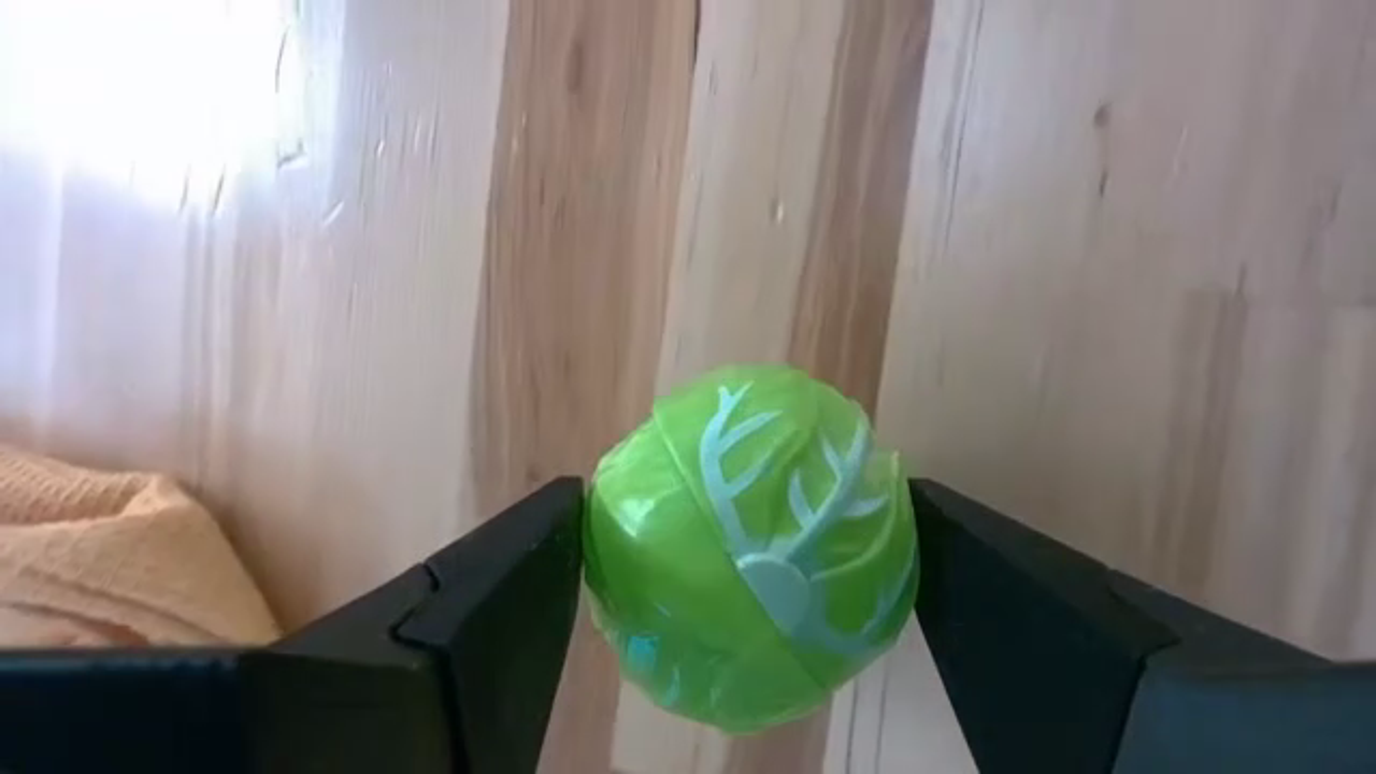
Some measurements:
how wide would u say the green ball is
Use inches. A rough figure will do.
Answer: about 2 inches
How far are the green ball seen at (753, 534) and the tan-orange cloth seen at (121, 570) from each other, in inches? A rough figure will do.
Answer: about 6 inches
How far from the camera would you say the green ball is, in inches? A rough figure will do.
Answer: about 3 inches
